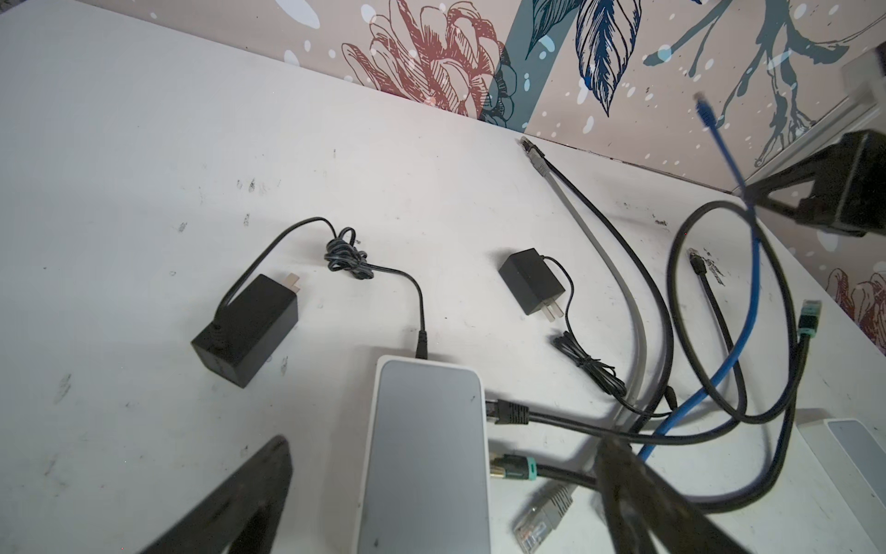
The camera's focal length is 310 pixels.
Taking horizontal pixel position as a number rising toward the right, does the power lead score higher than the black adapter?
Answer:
Yes.
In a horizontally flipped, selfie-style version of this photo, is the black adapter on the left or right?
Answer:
Right.
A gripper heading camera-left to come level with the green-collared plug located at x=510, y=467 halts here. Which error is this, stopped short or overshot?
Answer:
Overshot.
